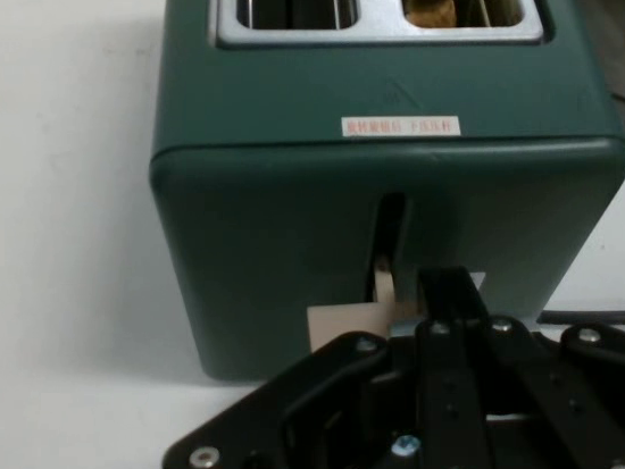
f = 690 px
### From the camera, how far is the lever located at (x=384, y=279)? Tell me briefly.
Close to 8.1 inches.

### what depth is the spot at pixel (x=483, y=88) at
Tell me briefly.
It's 7.3 inches away.

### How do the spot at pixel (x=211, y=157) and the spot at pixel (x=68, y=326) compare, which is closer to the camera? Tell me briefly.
The spot at pixel (x=211, y=157) is closest.

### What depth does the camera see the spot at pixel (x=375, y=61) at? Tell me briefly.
Close to 7.5 inches.

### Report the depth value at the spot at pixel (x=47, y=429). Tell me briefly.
That's 11.5 inches.

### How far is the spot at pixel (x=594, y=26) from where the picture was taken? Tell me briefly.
Its depth is about 48.7 inches.

